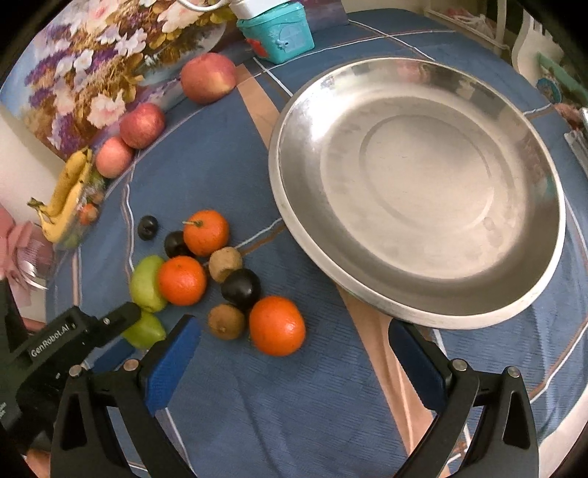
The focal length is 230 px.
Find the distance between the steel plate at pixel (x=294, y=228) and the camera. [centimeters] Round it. 12 centimeters.
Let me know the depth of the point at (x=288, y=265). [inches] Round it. 6 inches.
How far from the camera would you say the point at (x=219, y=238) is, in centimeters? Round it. 15 centimeters.
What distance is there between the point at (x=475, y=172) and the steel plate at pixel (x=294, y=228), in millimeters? 147 millimeters.
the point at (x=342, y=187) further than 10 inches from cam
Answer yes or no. No.
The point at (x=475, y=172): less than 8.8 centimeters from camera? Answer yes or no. No.
